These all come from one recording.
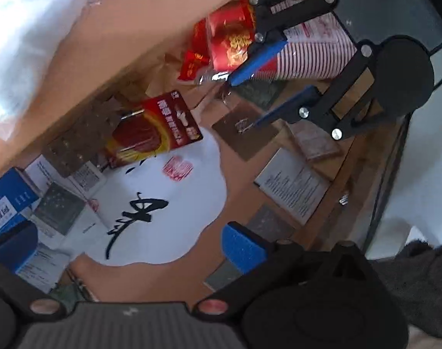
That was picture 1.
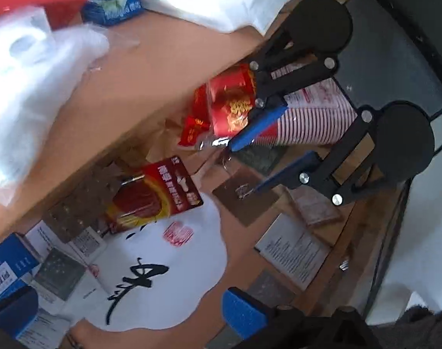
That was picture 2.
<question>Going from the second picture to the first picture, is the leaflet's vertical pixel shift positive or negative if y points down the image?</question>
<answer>Negative</answer>
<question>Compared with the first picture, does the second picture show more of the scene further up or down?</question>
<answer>Up</answer>
